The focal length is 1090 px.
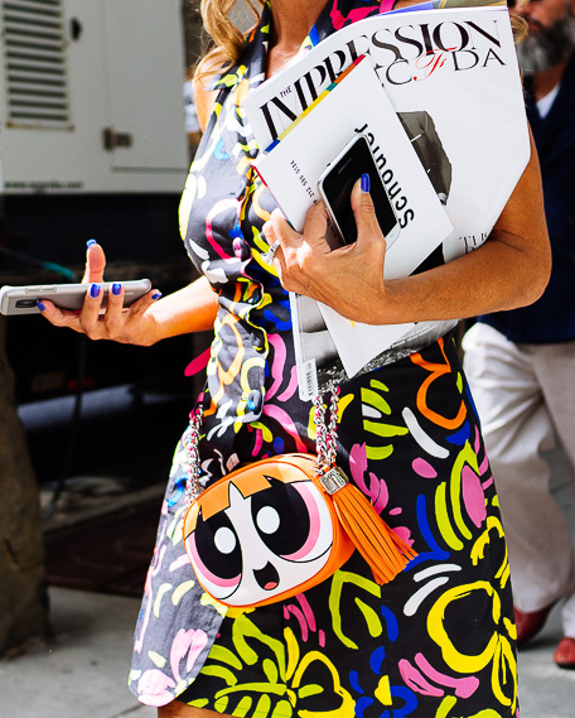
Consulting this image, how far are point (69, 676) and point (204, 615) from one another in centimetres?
211

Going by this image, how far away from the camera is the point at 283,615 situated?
5.14 feet

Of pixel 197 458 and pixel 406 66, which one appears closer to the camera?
pixel 406 66

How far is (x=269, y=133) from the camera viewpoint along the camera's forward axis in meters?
1.26

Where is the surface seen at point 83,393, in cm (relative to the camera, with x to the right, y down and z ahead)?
(-114, 19, 613)

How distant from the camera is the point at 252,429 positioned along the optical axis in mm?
1556

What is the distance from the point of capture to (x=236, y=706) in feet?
5.18

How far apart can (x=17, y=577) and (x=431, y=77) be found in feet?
9.17

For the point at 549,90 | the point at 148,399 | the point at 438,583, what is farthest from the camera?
the point at 148,399

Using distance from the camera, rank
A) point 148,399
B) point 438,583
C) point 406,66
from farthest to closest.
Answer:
point 148,399 > point 438,583 > point 406,66

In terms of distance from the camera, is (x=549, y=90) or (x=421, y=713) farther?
(x=549, y=90)

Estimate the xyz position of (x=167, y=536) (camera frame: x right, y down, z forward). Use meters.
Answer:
(-0.19, 0.27, 1.69)

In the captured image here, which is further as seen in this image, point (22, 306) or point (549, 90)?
point (549, 90)

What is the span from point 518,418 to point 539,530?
1.26ft

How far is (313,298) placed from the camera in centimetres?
130

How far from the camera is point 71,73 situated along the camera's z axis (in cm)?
549

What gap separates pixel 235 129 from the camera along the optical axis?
5.30 feet

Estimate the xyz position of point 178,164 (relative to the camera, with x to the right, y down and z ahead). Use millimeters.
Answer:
(-602, -1072, 6040)

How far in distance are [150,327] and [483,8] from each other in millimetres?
807

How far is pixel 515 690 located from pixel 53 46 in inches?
178

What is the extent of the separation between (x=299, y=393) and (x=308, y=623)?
35 cm

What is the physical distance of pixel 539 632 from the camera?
371 cm

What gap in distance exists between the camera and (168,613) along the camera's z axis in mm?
1640
